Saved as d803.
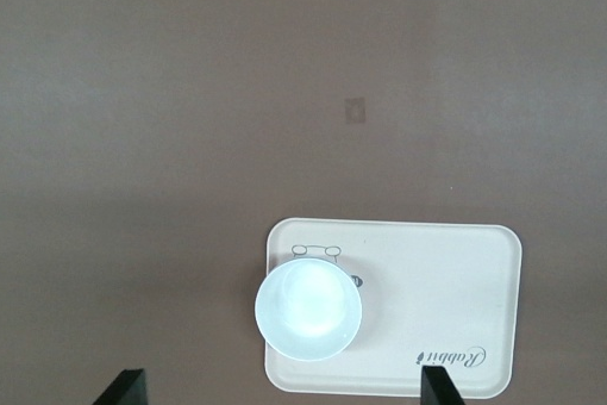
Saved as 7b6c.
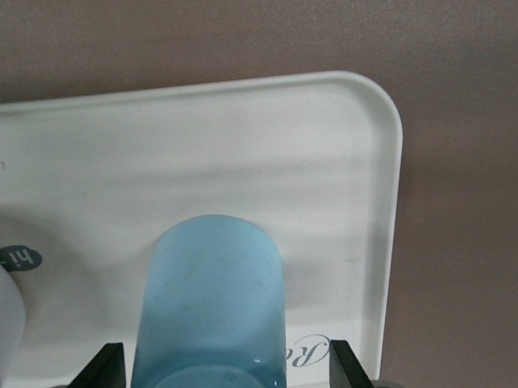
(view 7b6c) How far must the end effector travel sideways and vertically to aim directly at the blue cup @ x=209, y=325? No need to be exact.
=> Left by 0.00 m, up by 0.03 m.
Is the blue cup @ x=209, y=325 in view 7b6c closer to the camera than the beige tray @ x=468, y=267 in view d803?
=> Yes.
